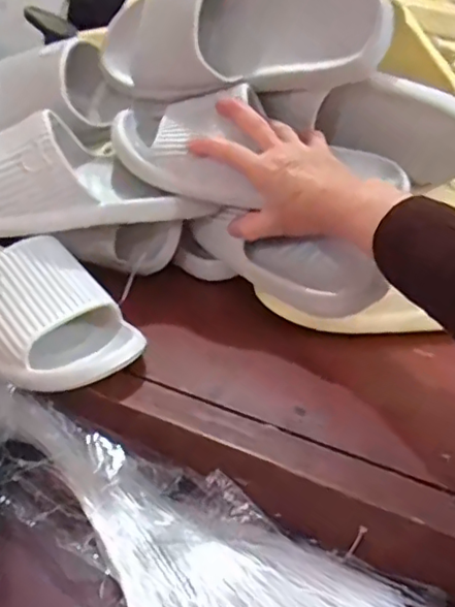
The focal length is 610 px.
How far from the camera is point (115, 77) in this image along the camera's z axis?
649mm

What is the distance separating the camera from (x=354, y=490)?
1.357 ft

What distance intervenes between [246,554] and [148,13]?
1.664ft

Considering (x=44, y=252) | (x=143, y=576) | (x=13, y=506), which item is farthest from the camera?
(x=44, y=252)

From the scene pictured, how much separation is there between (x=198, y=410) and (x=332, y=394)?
108mm

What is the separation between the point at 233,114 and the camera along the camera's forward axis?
55.2 centimetres

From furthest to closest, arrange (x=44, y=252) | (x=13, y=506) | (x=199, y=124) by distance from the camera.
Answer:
1. (x=199, y=124)
2. (x=44, y=252)
3. (x=13, y=506)

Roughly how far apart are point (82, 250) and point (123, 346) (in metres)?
0.149

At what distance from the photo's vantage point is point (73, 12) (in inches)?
68.13

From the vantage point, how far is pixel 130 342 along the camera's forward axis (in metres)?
0.511

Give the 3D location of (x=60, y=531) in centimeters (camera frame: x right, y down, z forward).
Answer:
(-12.9, 17.5, 45.8)

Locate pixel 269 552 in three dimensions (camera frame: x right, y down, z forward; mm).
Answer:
(30, 177, 431)

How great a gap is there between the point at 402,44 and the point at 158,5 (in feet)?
0.787

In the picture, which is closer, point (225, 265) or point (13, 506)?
point (13, 506)

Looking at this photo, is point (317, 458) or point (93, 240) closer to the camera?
point (317, 458)

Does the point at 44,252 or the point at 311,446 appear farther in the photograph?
the point at 44,252

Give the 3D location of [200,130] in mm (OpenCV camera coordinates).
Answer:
(-25, -159, 577)

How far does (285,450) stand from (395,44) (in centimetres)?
41.7

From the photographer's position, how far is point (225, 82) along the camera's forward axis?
597mm

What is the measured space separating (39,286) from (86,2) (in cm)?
143.8

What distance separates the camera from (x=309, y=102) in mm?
611

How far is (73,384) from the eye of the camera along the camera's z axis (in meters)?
0.481

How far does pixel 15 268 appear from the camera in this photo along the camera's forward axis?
1.681 feet
